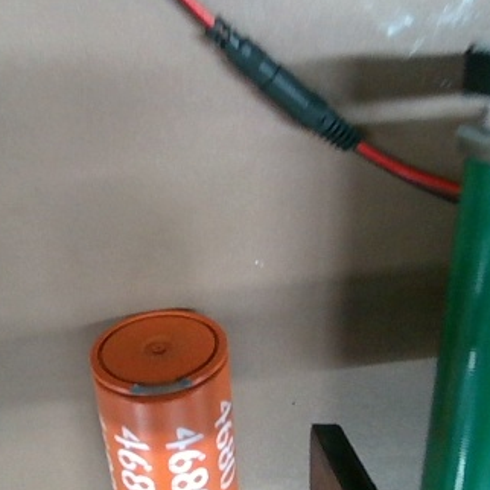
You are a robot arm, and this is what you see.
whats the distance to the orange cylinder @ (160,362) from the gripper fingers
Report lengths in cm. Reply in plain English. Right now, the orange cylinder is 2.8 centimetres from the gripper tips.
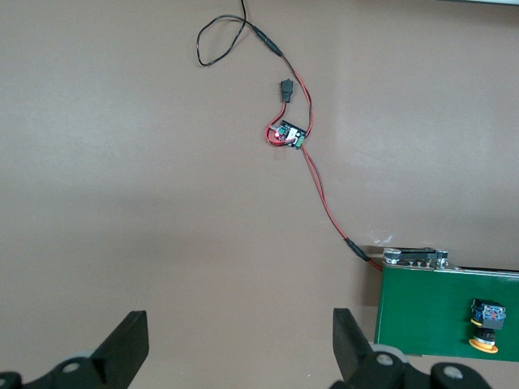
whats the distance to the small circuit board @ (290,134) from the gripper fingers
Report lengths in cm. Reply in plain English. Right now, the small circuit board is 43.2 centimetres from the gripper tips.
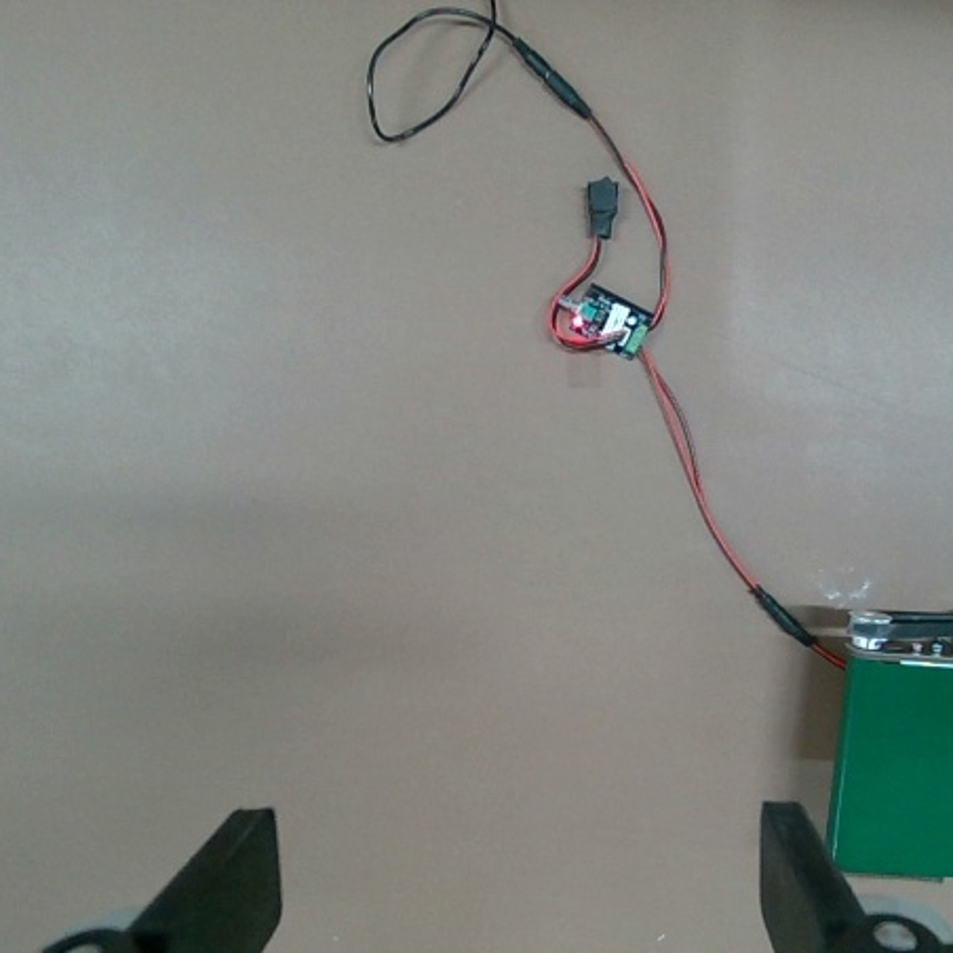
whats the distance to the small circuit board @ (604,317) from the gripper fingers
Report lengths in cm. Reply in plain English. Right now, the small circuit board is 44.4 centimetres from the gripper tips.
